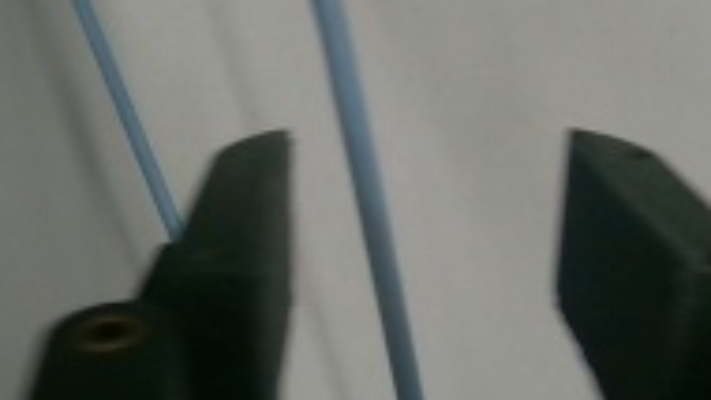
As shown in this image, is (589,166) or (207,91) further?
(207,91)

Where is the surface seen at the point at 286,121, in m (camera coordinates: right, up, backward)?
(-0.023, 0.026, -0.266)

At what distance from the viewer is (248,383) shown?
7.8cm

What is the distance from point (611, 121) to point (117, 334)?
0.24 metres

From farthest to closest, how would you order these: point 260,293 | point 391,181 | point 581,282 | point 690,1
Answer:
1. point 690,1
2. point 391,181
3. point 581,282
4. point 260,293

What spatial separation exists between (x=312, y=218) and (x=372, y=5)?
0.08 meters

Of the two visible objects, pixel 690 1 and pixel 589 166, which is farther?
pixel 690 1

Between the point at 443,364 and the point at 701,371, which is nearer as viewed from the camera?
the point at 701,371

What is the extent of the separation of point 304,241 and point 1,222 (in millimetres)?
92

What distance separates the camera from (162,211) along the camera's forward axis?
252 mm

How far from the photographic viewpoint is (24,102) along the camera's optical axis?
258mm

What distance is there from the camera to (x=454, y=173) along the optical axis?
267 mm

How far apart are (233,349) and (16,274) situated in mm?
187

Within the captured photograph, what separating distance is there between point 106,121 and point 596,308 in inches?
7.89

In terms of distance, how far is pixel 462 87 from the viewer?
27.7 centimetres

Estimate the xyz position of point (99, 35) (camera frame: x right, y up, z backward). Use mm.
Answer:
(-85, 55, -268)

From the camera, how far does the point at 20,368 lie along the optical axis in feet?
0.77

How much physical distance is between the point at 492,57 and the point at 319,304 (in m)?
0.10

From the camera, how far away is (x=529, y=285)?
25.8 cm

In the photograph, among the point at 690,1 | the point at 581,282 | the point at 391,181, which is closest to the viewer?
the point at 581,282

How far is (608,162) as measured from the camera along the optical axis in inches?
3.72

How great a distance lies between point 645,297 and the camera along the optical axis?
83 millimetres

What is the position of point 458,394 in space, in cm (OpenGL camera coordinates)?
(3.1, -5.8, -24.5)
